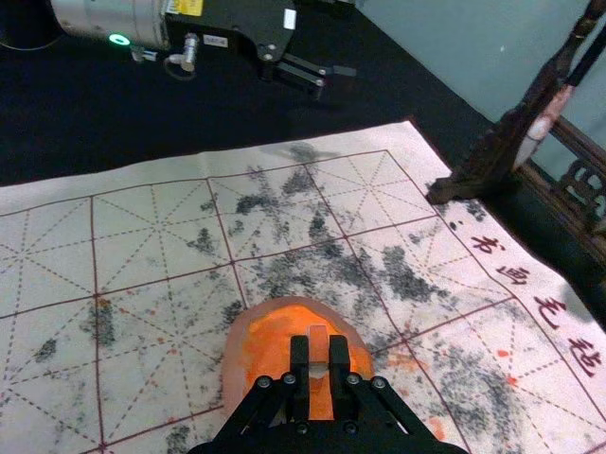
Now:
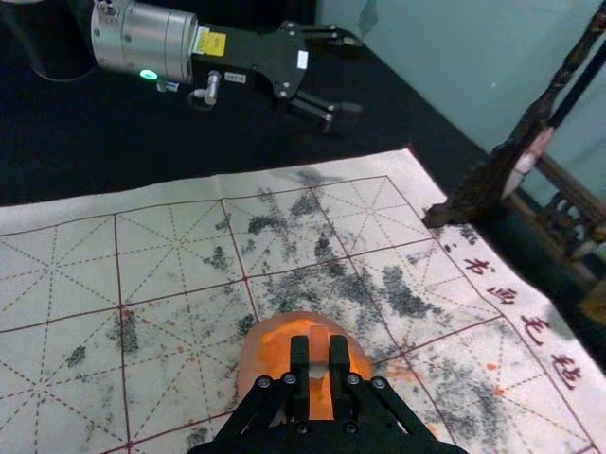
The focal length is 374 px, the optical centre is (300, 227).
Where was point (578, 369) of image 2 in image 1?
[597, 354]
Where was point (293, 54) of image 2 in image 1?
[278, 13]
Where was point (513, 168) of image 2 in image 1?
[526, 135]
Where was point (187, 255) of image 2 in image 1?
[170, 239]
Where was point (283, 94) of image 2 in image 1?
[268, 57]
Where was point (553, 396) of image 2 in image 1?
[571, 384]
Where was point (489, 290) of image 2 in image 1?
[498, 270]
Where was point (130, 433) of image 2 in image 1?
[103, 434]
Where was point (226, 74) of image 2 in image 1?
[205, 37]
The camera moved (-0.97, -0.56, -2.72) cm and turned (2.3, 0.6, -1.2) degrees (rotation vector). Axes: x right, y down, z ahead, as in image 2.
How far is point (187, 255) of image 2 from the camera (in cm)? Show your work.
Match in image 1: (170, 239)
Lens distortion: small
Without the rotation = (170, 239) rotated by (-2.3, -0.6, 1.2) degrees = (165, 251)
Shift in x = 165 - 187 = -22 px
Pixels from centre = 165 - 300 = -135 px
Depth = (focal length * move right - pixels from centre * move ahead) / shift = (374 * (-0.97) - (-135) * (-2.72)) / (-22) = (-362.78 - 367.2) / (-22) = -729.98 / (-22) = 33.2 cm
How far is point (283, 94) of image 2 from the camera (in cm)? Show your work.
Match in image 1: (268, 57)
Lens distortion: small
Without the rotation = (268, 57) rotated by (-2.3, -0.6, 1.2) degrees = (268, 74)
Shift in y = 74 - 94 = -20 px
Pixels from centre = 74 - 227 = -153 px
Depth = (focal length * move down - pixels from centre * move ahead) / shift = (374 * (-0.56) - (-153) * (-2.72)) / (-20) = (-209.44 - 416.16) / (-20) = -625.6 / (-20) = 31.3 cm
